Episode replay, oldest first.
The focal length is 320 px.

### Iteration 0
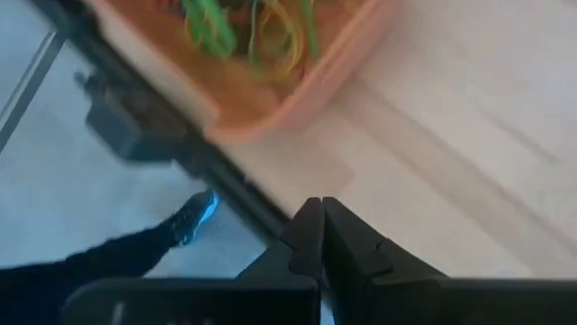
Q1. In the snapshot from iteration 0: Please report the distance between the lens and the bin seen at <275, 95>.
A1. 0.211 m

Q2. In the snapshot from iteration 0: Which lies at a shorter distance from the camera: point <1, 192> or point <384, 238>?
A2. point <384, 238>


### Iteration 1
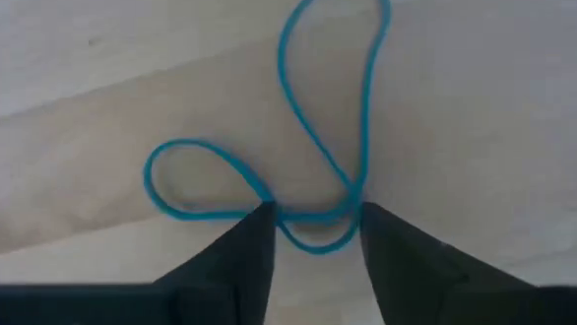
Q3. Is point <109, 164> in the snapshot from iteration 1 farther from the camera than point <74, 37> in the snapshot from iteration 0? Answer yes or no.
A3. no

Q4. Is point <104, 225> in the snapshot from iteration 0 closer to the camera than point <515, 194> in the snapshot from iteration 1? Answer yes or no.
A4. no

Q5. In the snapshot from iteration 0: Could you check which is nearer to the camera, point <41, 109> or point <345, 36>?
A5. point <345, 36>

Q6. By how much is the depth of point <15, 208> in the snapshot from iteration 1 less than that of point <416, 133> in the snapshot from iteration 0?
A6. 0.068 m

